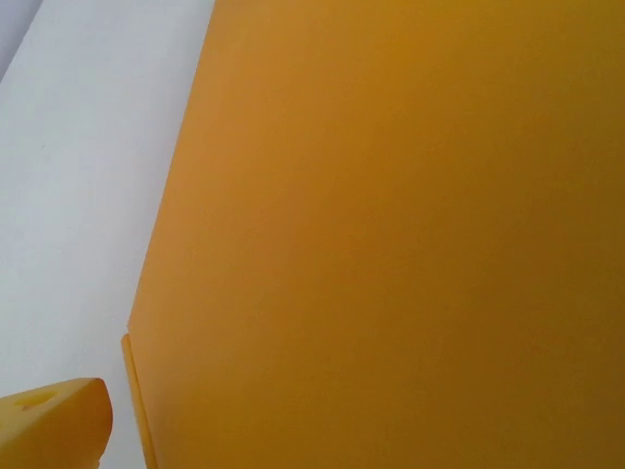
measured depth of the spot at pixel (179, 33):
37 centimeters
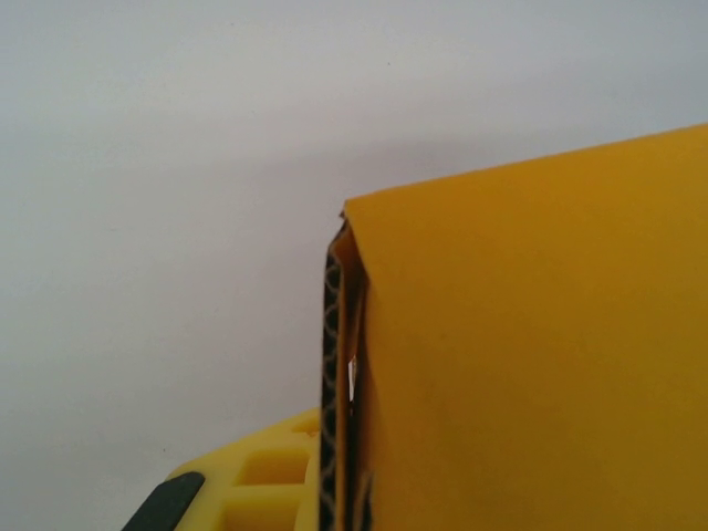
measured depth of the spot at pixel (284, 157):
28 centimeters
